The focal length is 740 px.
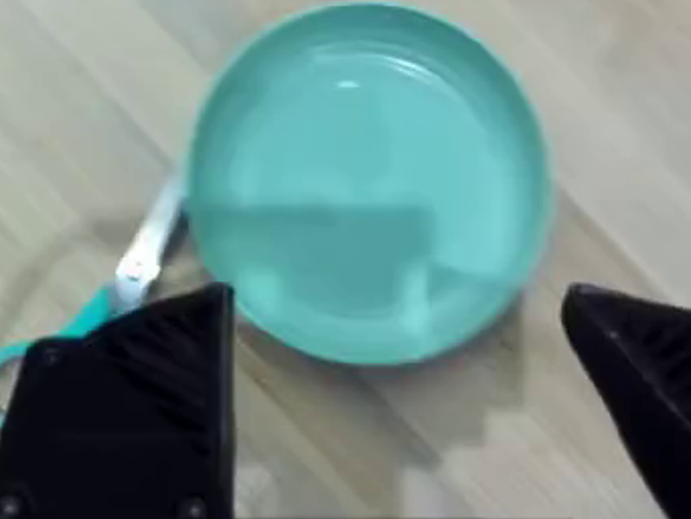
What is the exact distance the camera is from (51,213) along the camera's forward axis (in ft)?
1.229

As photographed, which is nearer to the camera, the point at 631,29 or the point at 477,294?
the point at 477,294

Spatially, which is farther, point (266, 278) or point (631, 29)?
point (631, 29)

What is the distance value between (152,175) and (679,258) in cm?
27.5

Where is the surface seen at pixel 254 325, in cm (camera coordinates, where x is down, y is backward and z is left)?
(3.4, -37.6, 4.7)

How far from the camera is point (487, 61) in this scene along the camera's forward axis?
385 millimetres

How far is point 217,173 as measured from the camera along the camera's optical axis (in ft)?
1.257

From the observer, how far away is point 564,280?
0.400 meters

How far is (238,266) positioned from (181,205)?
4.4 centimetres

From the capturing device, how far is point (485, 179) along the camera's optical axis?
394 millimetres

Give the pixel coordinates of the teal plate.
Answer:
[369,177]

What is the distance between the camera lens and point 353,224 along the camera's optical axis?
1.282 feet

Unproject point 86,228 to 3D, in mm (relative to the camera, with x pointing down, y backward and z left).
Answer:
(-17, -376, 137)

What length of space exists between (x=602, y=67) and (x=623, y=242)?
0.092 meters

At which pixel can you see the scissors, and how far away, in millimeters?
(106,299), 370 millimeters

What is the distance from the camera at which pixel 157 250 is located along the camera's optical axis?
37.4 cm

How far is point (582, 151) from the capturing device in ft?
1.339

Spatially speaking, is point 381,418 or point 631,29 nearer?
point 381,418

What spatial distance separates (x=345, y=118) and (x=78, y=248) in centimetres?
15.7
